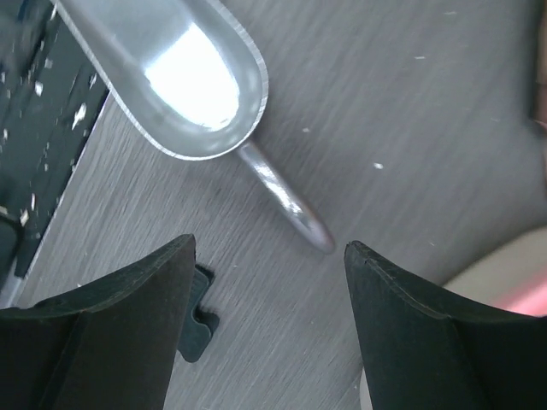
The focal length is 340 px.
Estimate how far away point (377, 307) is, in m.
0.105
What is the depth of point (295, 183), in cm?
25.1
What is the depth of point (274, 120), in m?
0.238
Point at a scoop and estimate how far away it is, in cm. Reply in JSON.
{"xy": [179, 64], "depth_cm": 21.9}
